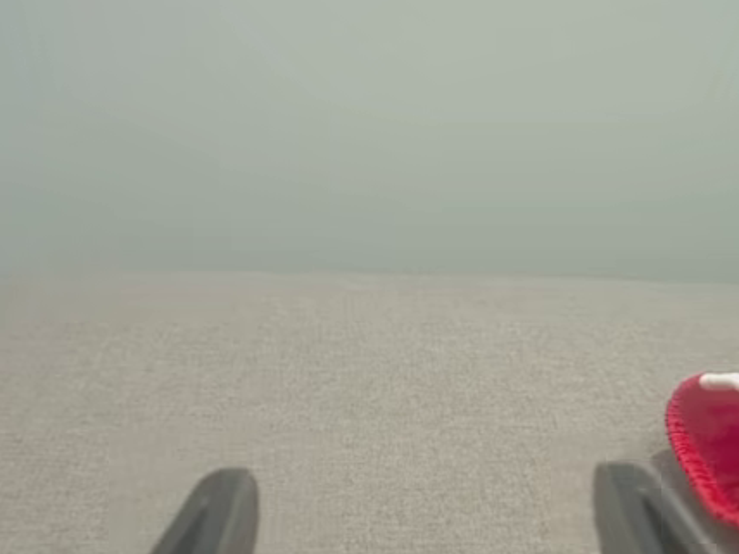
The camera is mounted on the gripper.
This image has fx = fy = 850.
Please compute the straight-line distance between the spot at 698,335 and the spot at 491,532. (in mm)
199
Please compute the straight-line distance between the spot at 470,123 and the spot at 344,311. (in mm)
374
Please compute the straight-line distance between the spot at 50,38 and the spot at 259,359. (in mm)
480
